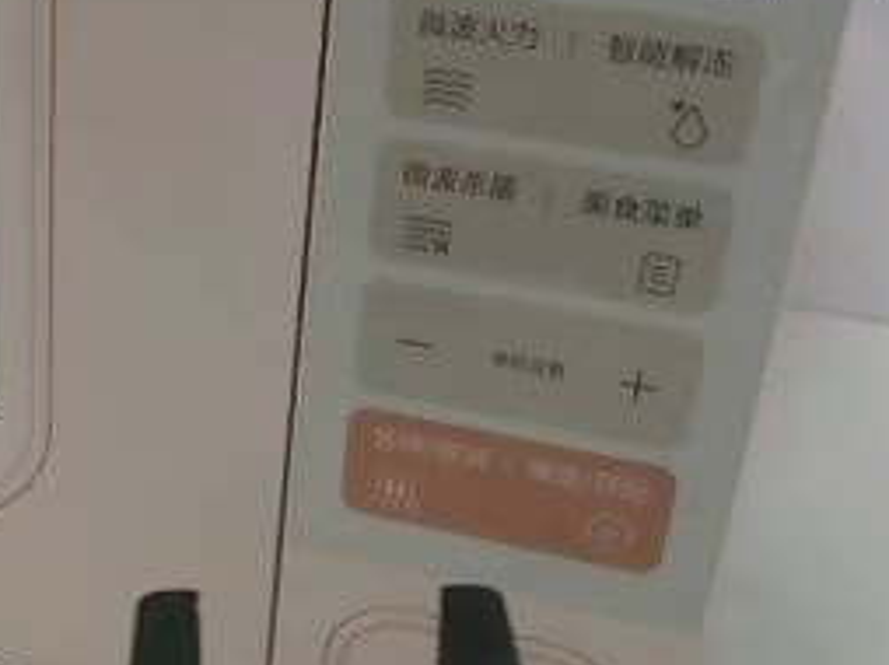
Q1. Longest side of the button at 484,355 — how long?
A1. Approximately 5.8 cm

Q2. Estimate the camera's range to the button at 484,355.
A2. Approximately 24.1 cm

